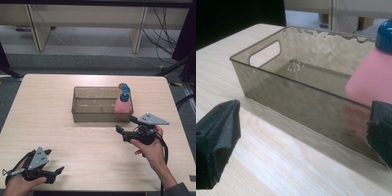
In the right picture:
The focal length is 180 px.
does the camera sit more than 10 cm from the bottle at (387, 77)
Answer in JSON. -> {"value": true}
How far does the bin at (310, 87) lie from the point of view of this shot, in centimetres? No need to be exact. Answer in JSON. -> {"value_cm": 19}
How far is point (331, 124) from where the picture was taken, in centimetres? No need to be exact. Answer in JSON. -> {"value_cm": 21}
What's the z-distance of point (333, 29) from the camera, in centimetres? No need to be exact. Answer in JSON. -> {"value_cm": 172}
